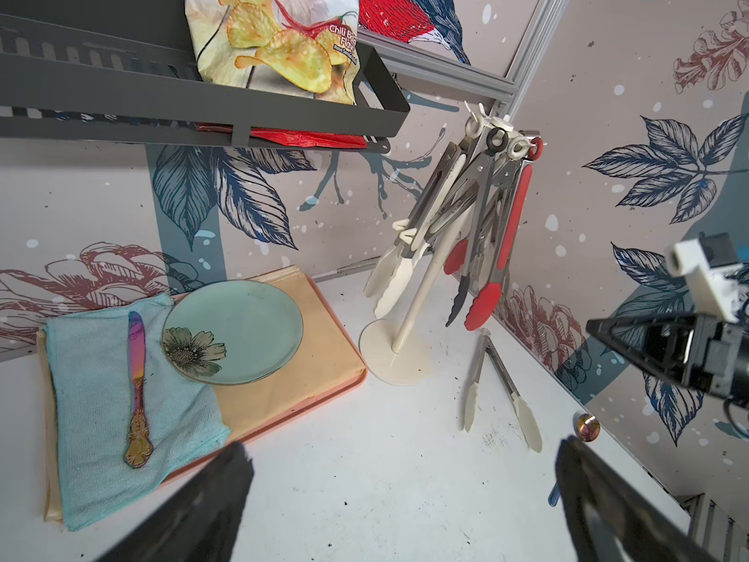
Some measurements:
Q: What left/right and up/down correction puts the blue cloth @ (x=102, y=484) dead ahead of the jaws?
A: Left: 12.1 inches, down: 9.5 inches.
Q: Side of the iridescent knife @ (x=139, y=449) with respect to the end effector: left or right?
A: Left.
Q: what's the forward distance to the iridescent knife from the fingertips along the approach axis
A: Approx. 6.9 inches.
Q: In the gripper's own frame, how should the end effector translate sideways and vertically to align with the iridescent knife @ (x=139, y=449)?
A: Left: 11.7 inches, down: 9.6 inches.
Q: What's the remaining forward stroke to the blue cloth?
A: Approx. 5.4 inches.
